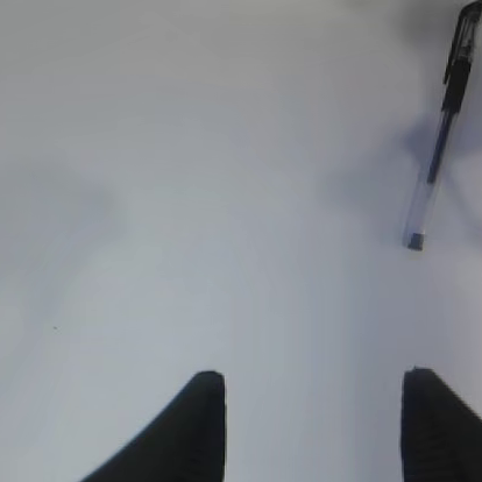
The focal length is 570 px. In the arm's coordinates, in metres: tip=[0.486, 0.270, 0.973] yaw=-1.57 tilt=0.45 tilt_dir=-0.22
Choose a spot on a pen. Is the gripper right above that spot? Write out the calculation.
Pen: pixel (465, 35)
Where the gripper would land: (272, 341)
Gap right in the image ≈ 0.109 m
Gap up in the image ≈ 0.177 m
Image right, in the arm's axes = (cos(yaw), sin(yaw)) = (cos(-1.57), sin(-1.57)) = (0.001, -1.000)
Image up, in the arm's axes = (-sin(yaw), cos(yaw)) = (1.000, 0.001)
Move = gap right * image right + gap up * image up = 0.109 * (0.001, -1.000) + 0.177 * (1.000, 0.001) = (0.177, -0.109) m
New position = tip + move = (0.486, 0.270) + (0.177, -0.109) = (0.663, 0.161) m
Distance to move = sqrt(0.177^2 + (-0.109)^2) = 0.208 m
Lined up (within 0.02 m)? 0.208 >= 0.02, so no
